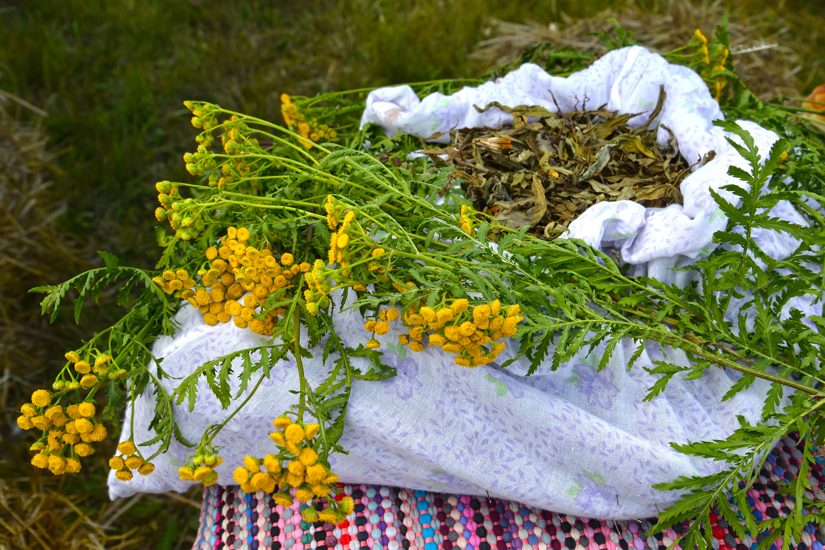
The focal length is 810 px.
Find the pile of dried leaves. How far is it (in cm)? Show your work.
Location: (563, 167)
Opposite edges: (425, 152), (707, 159)
Span in the image = √((707 − 425)² + (159 − 152)²) = 282 px
Real span ≈ 18.6 cm
Distance = focal length × real span / span in the image = 810 × 18.6 / 282 = 53.4 cm
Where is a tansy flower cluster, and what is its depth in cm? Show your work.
Location: (461, 329)
Opposite edges: (364, 327), (514, 329)
Span in the image = √((514 − 364)² + (329 − 327)²) = 150 px
Real span ≈ 7.2 cm
Distance = focal length × real span / span in the image = 810 × 7.2 / 150 = 38.9 cm
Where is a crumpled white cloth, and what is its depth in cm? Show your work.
Location: (490, 402)
Opposite edges: (114, 496), (787, 204)
Span in the image = √((787 − 114)² + (496 − 204)²) = 734 px
Real span ≈ 43.5 cm
Distance = focal length × real span / span in the image = 810 × 43.5 / 734 = 48.0 cm
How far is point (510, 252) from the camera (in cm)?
44.4
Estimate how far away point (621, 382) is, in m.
0.485
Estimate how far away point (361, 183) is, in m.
0.476
